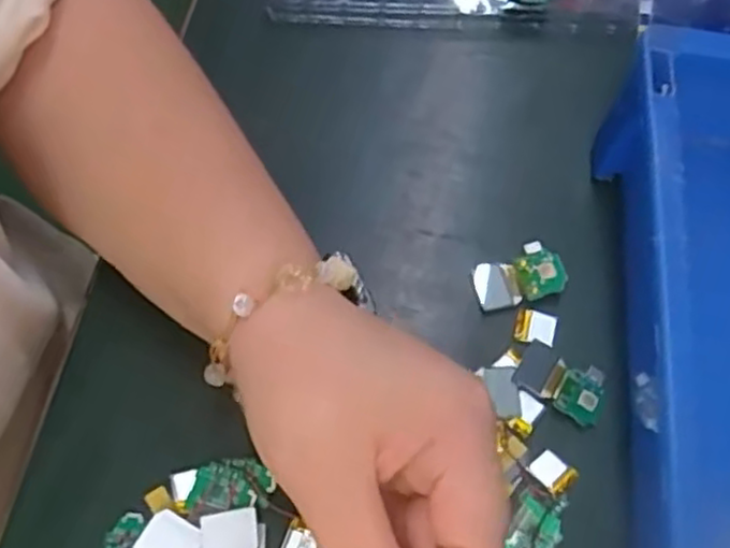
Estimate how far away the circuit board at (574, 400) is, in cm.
31.6
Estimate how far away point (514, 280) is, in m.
0.332
